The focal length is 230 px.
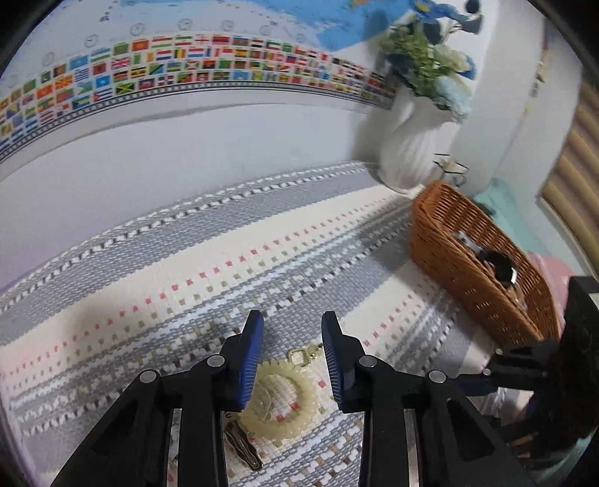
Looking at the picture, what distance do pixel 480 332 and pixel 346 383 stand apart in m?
0.24

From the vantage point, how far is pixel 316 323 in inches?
7.02

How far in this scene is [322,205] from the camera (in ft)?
0.91

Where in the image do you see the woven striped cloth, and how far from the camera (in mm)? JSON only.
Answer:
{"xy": [195, 262], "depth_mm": 184}

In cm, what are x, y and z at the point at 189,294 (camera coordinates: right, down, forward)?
(-8.3, 3.0, 16.7)

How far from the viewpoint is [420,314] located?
0.20 meters

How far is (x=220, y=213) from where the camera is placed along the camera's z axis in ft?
0.73

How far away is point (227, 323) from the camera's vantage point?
16.2 centimetres

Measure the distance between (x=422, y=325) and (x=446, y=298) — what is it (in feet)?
0.20

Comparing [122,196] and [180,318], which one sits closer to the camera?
[180,318]

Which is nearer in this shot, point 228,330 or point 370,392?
point 370,392

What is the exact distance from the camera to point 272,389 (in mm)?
137

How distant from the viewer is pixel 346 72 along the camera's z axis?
0.768 ft

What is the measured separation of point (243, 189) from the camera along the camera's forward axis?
24.9cm

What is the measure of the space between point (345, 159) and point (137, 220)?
33.5cm

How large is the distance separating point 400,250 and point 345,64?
25.7 centimetres

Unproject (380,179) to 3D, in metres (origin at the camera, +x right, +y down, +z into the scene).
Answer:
(0.153, -0.136, 0.374)

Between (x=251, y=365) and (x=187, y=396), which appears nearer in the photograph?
(x=187, y=396)
